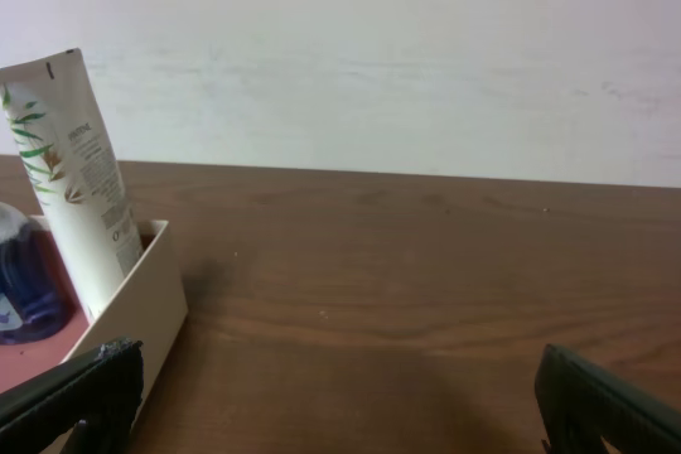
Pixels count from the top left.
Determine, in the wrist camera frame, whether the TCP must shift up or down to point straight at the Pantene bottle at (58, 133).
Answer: up
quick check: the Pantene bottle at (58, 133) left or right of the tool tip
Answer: left
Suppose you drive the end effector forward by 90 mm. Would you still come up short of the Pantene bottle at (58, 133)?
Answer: yep
